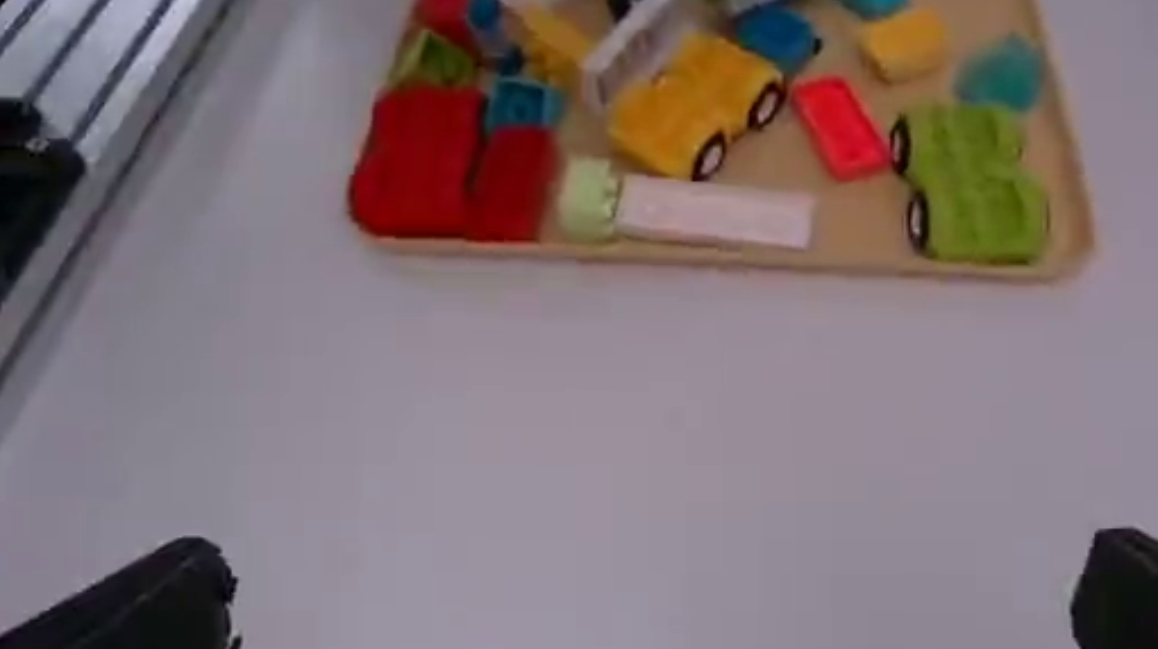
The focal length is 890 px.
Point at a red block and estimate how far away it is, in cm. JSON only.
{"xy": [516, 169], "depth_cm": 45.0}
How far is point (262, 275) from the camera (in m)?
0.448
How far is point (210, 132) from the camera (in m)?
0.507
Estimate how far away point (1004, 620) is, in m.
0.341
